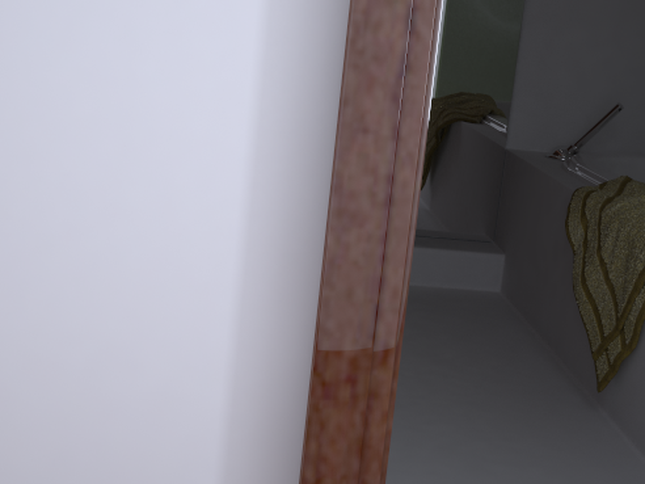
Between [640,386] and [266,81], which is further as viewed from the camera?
[640,386]

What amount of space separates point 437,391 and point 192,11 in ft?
5.88

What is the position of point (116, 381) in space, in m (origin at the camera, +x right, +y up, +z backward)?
(-0.21, -0.14, -1.19)

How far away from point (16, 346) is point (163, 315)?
15cm

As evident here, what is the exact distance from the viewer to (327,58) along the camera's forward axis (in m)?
1.14

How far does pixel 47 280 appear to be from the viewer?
3.82 feet

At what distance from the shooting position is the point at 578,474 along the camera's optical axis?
2350 mm

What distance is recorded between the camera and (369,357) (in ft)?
3.78

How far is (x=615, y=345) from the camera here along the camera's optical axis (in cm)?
259

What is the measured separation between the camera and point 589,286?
8.96 feet

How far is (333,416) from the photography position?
1.16 m

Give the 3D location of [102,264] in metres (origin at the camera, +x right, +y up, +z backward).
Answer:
(-0.22, -0.02, -1.17)

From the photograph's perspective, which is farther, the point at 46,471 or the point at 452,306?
the point at 452,306

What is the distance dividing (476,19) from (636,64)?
0.58 m

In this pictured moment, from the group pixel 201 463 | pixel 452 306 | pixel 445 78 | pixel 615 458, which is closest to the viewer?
pixel 201 463

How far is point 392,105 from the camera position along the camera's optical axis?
3.60ft

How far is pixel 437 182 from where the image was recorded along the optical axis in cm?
386

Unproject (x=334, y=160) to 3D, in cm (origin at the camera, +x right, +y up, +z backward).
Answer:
(1, 8, -111)

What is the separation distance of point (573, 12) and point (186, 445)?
115 inches

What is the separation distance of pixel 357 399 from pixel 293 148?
256 mm

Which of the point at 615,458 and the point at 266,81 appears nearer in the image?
the point at 266,81

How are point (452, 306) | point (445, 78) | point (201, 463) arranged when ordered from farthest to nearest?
point (445, 78), point (452, 306), point (201, 463)

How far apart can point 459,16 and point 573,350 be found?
128 centimetres
